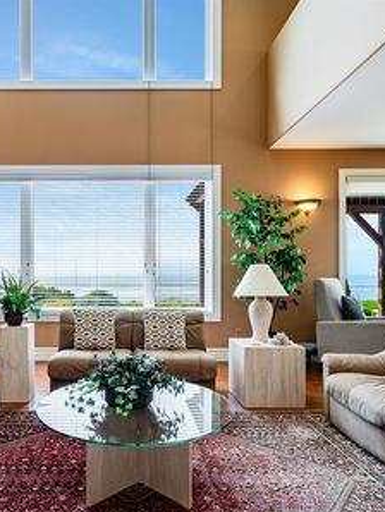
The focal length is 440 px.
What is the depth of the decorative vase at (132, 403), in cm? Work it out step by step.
Edges: (104, 396), (152, 398)
Physical size ≈ 26.6 cm
Size in the image = √((152 − 104)² + (398 − 396)²) = 48 px
Distance from the camera = focal length × physical size / size in the image = 440 × 26.6 / 48 = 243.8 cm
